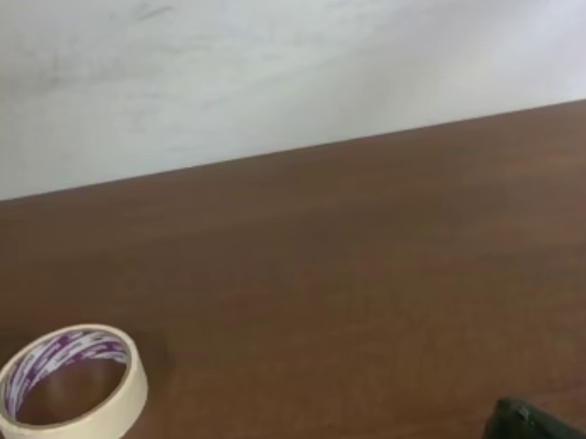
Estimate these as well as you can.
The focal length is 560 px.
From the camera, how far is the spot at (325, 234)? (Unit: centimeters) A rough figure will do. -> roughly 47 cm
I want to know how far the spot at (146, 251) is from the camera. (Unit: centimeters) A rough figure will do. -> roughly 47 cm
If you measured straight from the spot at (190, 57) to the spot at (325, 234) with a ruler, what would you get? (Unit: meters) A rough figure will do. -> roughly 0.24 m
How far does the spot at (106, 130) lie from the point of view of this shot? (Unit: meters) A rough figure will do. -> roughly 0.58 m
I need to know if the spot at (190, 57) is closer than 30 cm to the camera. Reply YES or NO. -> NO
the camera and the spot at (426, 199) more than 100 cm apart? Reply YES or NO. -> NO
